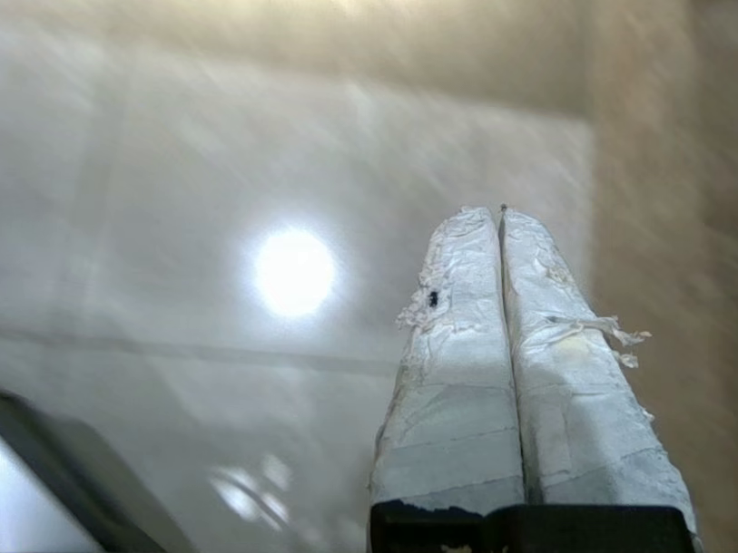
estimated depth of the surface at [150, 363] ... 610 mm
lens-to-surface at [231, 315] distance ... 625 mm
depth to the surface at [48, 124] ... 624 mm
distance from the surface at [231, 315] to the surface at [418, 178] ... 250 mm
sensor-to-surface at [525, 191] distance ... 682 mm
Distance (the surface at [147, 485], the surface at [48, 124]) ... 366 mm
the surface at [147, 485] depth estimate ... 599 mm
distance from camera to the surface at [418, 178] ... 667 mm
